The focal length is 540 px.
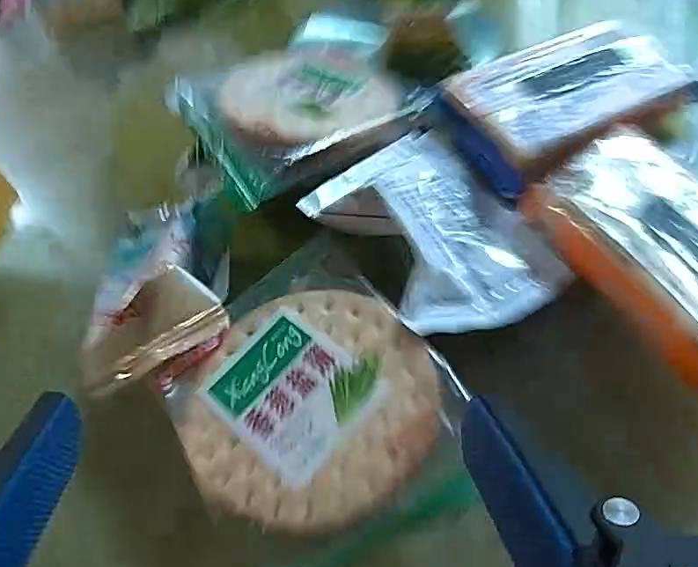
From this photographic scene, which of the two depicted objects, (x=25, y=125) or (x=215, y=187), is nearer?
(x=215, y=187)

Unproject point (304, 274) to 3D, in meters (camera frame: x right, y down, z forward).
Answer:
(-0.014, -0.003, 0.170)

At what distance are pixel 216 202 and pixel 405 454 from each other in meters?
0.101

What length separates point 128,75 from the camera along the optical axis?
12.62 inches

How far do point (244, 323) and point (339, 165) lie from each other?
0.064 metres

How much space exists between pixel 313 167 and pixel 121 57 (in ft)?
0.809

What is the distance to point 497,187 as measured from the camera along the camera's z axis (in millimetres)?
187

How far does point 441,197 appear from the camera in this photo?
7.15 inches

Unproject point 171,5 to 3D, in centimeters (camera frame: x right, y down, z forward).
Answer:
(-12.3, -20.1, 33.9)

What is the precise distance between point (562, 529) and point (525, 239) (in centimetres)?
12.1

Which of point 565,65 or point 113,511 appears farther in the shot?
point 565,65

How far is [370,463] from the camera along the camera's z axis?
13.3 centimetres

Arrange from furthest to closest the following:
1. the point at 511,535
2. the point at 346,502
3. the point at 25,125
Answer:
the point at 25,125, the point at 346,502, the point at 511,535

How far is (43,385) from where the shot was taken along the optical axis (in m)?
0.217

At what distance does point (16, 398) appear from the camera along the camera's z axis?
21.6 centimetres

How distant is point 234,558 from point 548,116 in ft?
0.635

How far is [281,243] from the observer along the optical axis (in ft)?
0.710

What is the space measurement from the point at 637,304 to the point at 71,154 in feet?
0.981

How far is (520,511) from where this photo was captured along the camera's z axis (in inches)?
3.31

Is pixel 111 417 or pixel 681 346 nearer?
pixel 681 346

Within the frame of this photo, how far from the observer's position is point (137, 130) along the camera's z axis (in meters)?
0.284

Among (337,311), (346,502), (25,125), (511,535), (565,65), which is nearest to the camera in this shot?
(511,535)

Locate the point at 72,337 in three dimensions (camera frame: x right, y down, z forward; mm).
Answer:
(-128, 27, 228)
